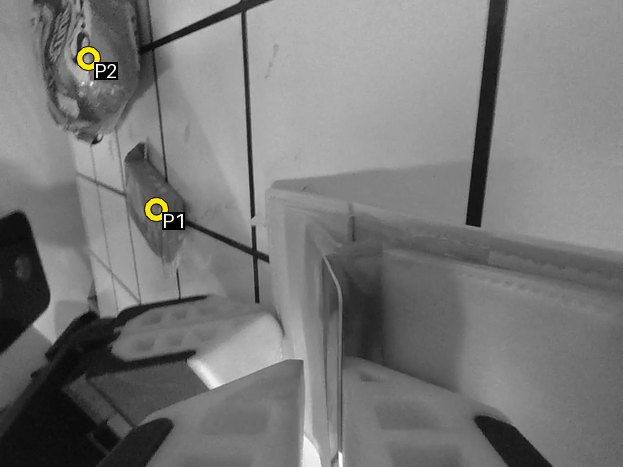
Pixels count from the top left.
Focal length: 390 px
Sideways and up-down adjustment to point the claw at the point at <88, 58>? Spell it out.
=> left: twelve centimetres / up: seven centimetres
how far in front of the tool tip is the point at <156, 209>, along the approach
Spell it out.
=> fourteen centimetres
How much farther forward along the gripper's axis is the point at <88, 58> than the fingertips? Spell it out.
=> fifteen centimetres
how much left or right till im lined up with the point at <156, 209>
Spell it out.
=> left: nine centimetres
